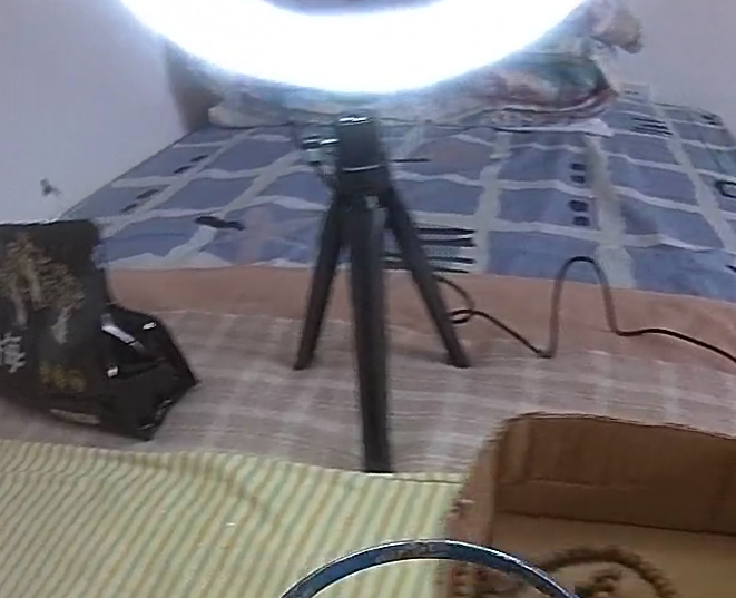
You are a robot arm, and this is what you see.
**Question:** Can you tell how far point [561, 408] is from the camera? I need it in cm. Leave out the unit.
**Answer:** 42

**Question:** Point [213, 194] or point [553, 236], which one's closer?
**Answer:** point [553, 236]

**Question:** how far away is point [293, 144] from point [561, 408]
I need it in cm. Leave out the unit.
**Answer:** 77

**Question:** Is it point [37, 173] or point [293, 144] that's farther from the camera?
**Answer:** point [293, 144]

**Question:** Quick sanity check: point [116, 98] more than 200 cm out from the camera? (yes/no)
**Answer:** No.

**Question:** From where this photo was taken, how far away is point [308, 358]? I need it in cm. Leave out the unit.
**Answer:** 49

